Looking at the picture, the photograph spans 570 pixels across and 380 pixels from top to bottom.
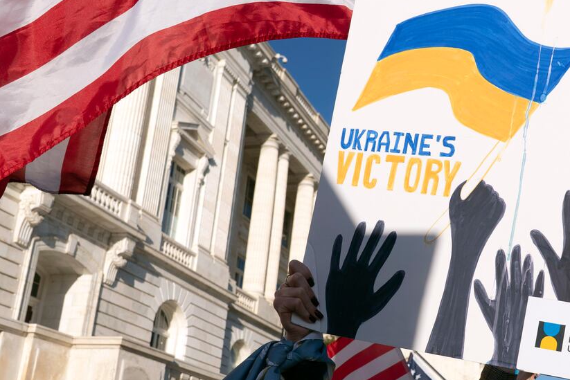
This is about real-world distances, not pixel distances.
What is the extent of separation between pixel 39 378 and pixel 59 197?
4.50 meters

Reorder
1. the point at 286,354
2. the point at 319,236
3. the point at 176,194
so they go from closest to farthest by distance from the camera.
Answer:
1. the point at 286,354
2. the point at 319,236
3. the point at 176,194

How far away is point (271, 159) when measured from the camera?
3465 cm

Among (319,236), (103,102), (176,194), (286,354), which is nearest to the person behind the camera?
(286,354)

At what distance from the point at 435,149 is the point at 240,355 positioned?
29030 millimetres

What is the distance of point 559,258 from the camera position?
2.02 m

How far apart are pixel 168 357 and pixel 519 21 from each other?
18.5 meters

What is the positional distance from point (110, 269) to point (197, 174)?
275 inches

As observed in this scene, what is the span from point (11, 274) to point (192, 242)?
968 centimetres

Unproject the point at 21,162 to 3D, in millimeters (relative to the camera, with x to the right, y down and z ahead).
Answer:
(-1048, -107, 3111)

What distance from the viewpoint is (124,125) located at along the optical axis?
2308 centimetres

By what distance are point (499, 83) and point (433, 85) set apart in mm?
218

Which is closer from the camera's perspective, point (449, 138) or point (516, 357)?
point (516, 357)

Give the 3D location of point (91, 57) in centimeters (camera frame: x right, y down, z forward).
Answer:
(-85, -58, 342)

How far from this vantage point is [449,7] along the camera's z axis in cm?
259

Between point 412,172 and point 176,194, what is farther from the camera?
point 176,194

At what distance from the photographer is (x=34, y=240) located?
18.6 metres

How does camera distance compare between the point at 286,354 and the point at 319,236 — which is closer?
the point at 286,354

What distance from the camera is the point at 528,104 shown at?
2.30 meters

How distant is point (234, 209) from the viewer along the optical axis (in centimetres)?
3316

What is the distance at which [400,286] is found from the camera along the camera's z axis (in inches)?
86.5

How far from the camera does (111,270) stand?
21.3 m

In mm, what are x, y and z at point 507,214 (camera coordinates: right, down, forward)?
(659, 73, 2155)
